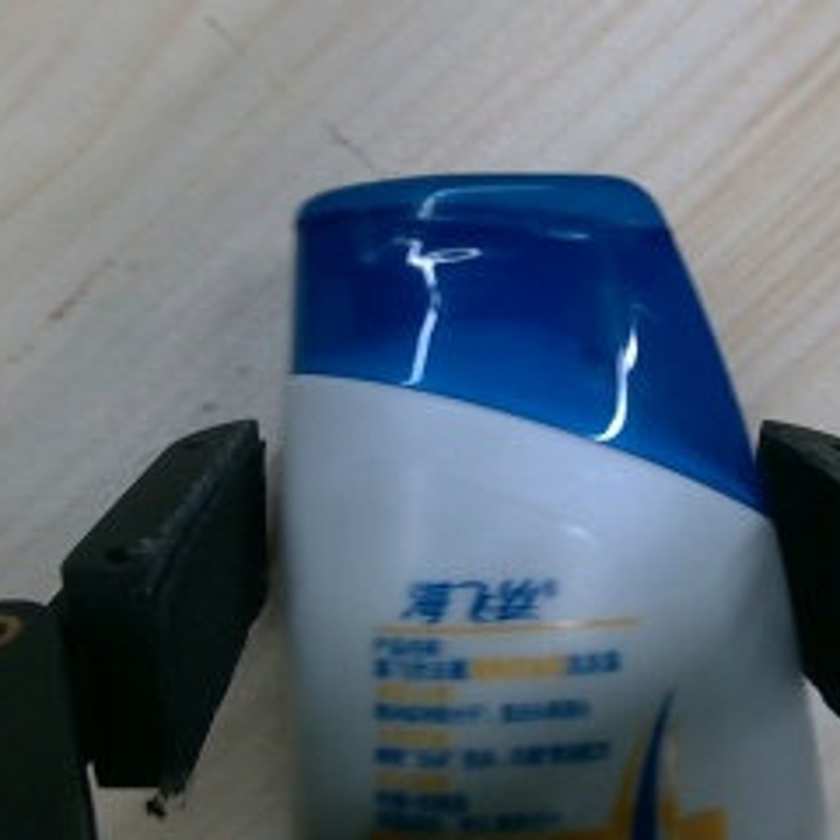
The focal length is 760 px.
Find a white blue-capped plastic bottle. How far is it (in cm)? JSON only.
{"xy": [551, 691], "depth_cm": 7.1}
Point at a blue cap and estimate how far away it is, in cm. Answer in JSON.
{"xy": [495, 288], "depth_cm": 7.5}
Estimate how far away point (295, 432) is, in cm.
8.0
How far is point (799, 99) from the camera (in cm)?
11.1
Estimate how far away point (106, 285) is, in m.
0.112
